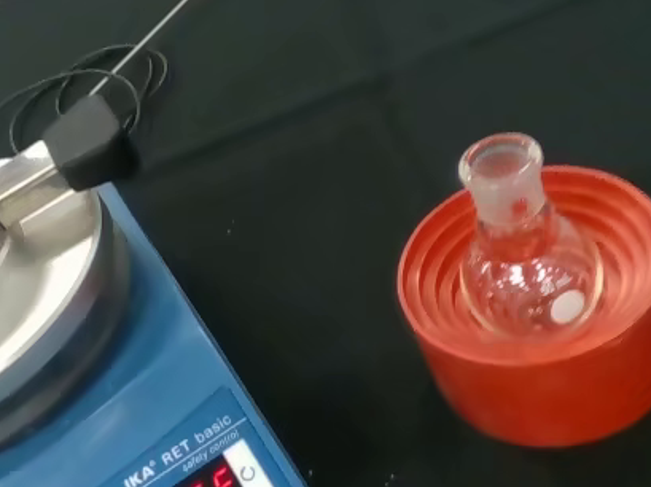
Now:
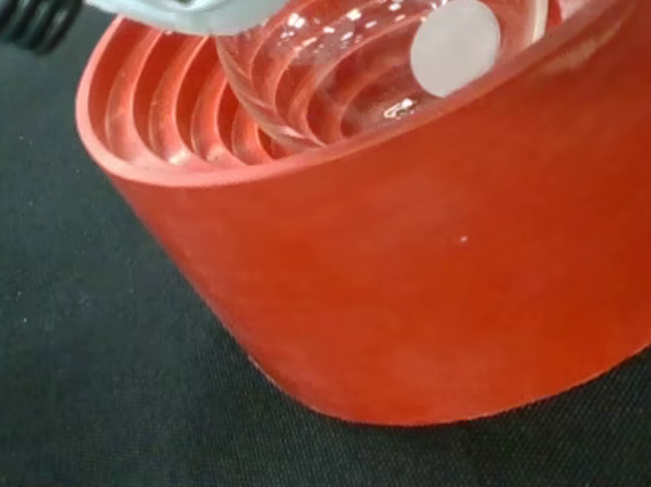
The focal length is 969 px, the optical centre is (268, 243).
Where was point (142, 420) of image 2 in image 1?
[397, 422]
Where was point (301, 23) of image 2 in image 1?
[503, 281]
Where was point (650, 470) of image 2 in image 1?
[618, 475]
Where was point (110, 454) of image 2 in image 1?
[383, 435]
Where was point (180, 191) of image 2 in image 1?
[459, 358]
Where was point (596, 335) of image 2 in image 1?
[605, 423]
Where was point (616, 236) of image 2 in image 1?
[618, 393]
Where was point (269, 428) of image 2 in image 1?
[461, 435]
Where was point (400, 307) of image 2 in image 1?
[536, 408]
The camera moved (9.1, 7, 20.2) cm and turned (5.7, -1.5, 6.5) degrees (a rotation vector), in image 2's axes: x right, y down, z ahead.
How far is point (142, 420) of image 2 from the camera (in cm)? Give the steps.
Same point in image 1: (397, 422)
Lens distortion: small
Without the rotation = (397, 422) rotated by (-5.7, 1.5, -6.5) degrees = (452, 507)
Disparity in x = 452 − 142 = 310 px
Pixels from centre = 452 − 268 = 184 px
Depth = (focal length × move right − pixels from centre × move ahead) ÷ disparity = (969 × 9.1 − 184 × 20.2) ÷ 310 = (8817.9 − 3716.8) ÷ 310 = 5101.1 ÷ 310 = 16.5 cm
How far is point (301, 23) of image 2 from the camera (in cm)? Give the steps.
Same point in image 1: (503, 281)
Lens distortion: small
Without the rotation = (503, 281) rotated by (-5.7, 1.5, -6.5) degrees = (540, 350)
Disparity in y = 350 − 23 = 327 px
Pixels from centre = 350 − 243 = 107 px
Depth = (focal length × move down − pixels from centre × move ahead) ÷ disparity = (969 × 7 − 107 × 20.2) ÷ 327 = (6783 − 2161.4) ÷ 327 = 4621.6 ÷ 327 = 14.1 cm
